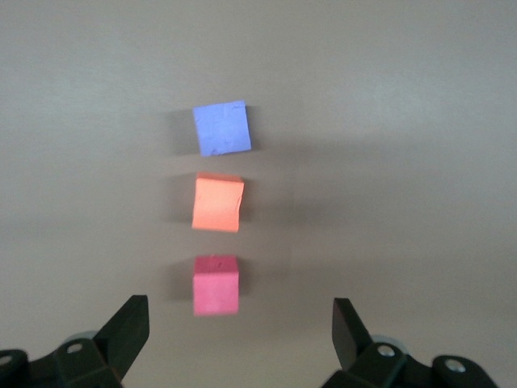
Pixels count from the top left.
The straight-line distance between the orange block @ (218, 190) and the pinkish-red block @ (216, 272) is 11.4 centimeters.
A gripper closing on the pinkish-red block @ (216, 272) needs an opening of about 5.9 centimeters.
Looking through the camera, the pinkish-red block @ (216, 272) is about 42.3 centimeters away.
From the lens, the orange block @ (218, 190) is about 39.8 centimeters away.
